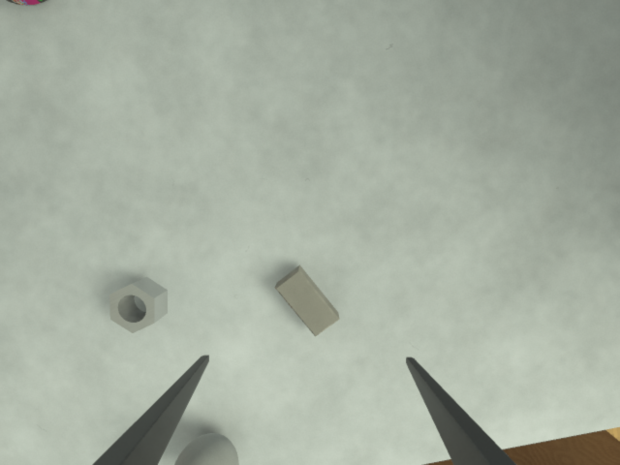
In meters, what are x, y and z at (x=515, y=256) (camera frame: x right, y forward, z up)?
(0.177, 0.231, -0.020)

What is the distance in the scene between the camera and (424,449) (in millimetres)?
258

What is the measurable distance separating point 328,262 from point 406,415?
0.544ft

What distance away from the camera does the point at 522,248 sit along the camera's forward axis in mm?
230

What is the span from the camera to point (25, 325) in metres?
0.255

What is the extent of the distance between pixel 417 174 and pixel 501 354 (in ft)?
0.592

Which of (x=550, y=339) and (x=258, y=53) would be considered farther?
(x=550, y=339)

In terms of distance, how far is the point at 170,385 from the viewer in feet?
0.847

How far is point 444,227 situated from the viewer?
22.9cm

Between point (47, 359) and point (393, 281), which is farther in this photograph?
point (47, 359)

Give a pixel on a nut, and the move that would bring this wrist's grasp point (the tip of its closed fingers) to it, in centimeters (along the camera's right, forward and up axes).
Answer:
(131, 311), offset (-15.9, 10.3, -0.6)

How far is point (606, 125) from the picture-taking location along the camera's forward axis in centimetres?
21.5

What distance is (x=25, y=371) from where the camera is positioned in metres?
0.261

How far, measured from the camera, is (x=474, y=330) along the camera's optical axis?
241 mm

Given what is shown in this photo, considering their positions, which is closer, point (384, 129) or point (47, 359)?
point (384, 129)

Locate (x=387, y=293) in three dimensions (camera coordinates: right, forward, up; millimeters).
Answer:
(70, 239, -54)

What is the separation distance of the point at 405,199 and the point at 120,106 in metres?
0.253

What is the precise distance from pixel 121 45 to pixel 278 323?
0.269 metres

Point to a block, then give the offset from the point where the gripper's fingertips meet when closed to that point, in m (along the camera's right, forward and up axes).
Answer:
[307,300], offset (-0.001, 0.088, 0.007)
